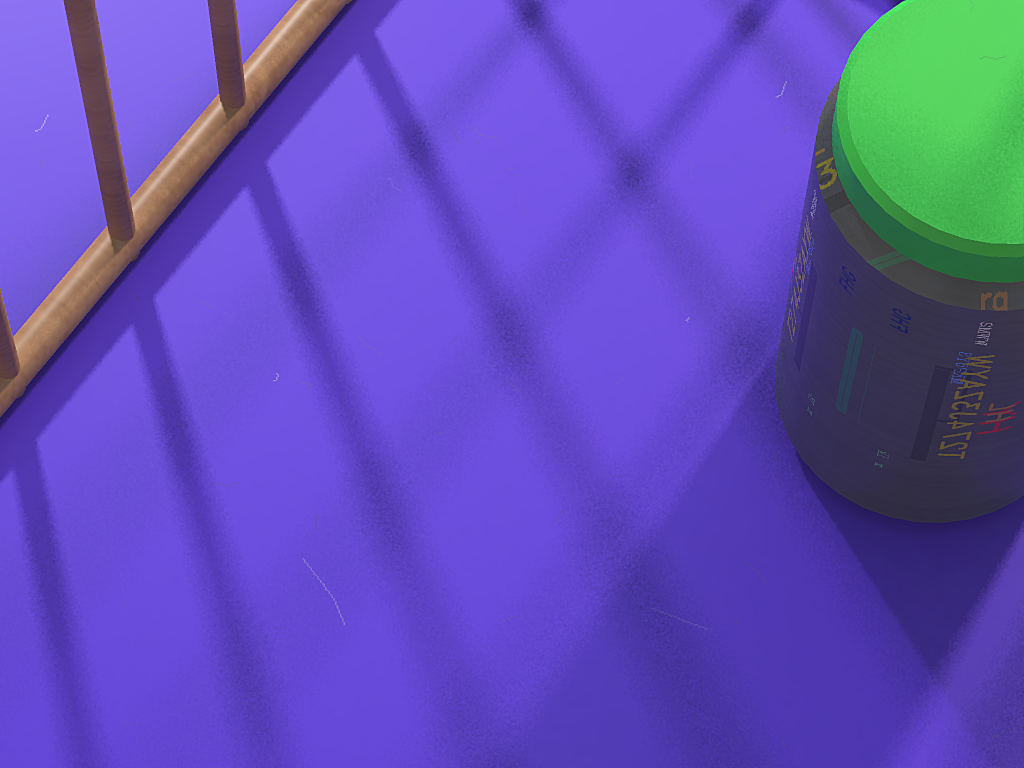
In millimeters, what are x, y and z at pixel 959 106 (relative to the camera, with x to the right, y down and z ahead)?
(94, -58, 716)

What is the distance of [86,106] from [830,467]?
19.4cm

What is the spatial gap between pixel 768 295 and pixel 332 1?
0.443 feet

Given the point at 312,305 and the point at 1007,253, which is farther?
the point at 312,305

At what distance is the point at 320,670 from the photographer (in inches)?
31.60

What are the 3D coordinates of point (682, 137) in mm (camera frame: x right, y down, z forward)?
(43, -62, 868)

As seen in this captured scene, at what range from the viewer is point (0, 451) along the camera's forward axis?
827 mm

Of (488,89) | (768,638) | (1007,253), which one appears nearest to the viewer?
(1007,253)

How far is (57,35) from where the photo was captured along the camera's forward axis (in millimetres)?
880

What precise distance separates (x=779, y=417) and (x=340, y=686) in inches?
4.98

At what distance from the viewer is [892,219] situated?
0.707 m

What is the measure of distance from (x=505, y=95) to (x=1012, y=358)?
186 mm

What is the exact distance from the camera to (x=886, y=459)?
2.592 feet

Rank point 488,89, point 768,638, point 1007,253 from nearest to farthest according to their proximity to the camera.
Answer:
point 1007,253
point 768,638
point 488,89

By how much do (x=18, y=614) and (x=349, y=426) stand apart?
9.2 cm

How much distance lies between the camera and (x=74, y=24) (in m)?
0.753

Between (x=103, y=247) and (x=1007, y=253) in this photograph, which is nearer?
(x=1007, y=253)

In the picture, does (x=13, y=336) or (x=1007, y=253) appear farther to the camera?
(x=13, y=336)

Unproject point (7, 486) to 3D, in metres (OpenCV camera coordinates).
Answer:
(-0.121, 0.025, 0.823)

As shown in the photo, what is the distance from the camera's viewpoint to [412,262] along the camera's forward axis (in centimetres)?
85.1

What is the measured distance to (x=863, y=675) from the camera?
0.804 m

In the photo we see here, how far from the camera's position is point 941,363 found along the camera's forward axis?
2.433ft

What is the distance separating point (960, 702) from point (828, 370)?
88 mm
